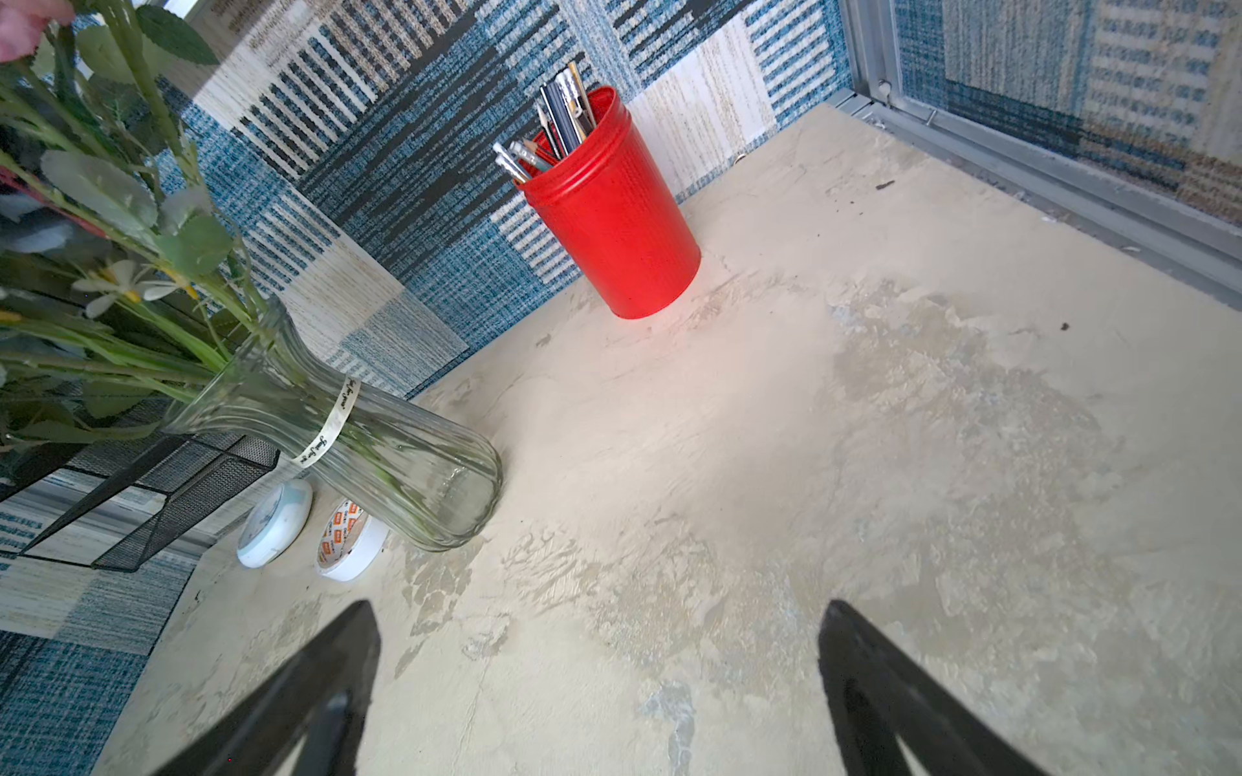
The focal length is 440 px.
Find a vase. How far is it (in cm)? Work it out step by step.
Pixel: (416, 467)
Endpoints: (225, 367), (474, 534)
Span in pixels = sqrt((474 - 225)^2 + (534 - 367)^2) = 300 px
Real span: about 21.0 cm
Distance from the camera = focal length * real span / span in pixels = 440 * 21.0 / 300 = 30.8 cm
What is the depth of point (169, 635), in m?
0.64
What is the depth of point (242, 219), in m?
0.48
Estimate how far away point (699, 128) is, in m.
0.49
